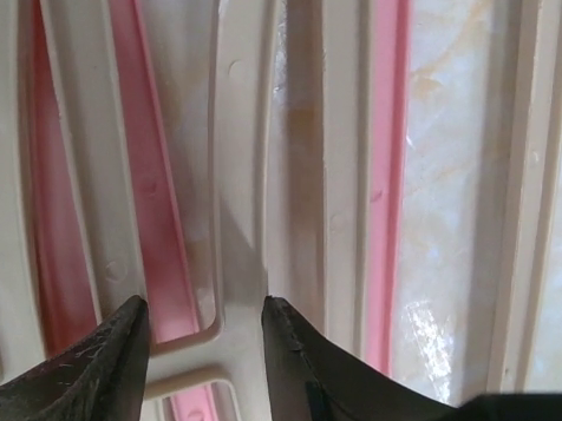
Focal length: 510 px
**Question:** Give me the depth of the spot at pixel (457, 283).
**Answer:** 7.7 inches

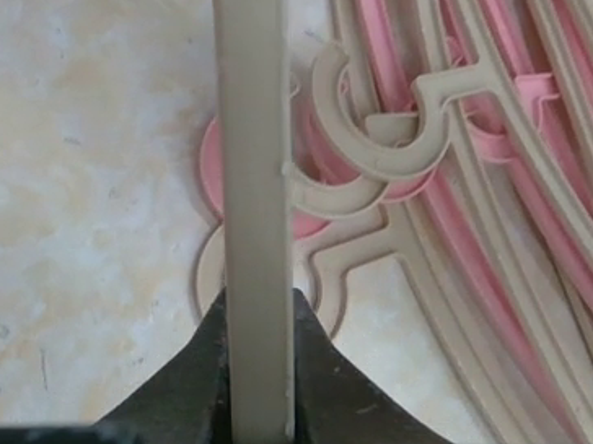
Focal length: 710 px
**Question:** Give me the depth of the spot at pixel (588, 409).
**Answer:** 15.2 inches

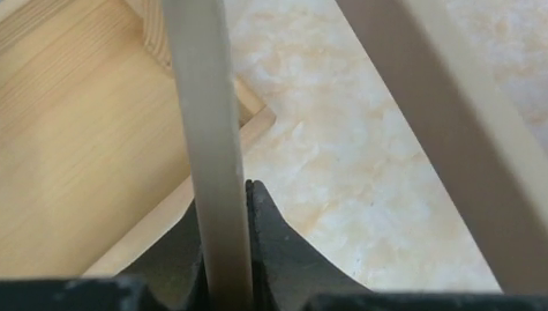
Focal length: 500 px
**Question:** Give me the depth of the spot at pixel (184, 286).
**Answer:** 2.9 inches

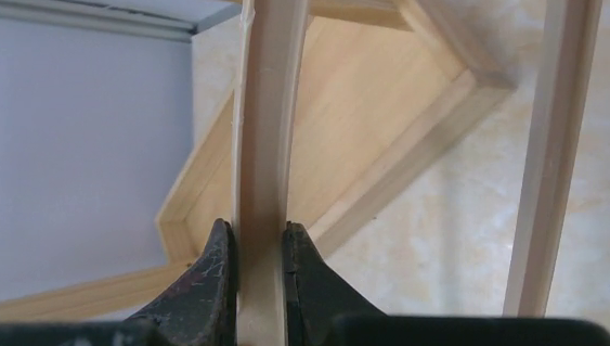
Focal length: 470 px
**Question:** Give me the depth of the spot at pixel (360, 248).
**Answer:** 19.3 inches

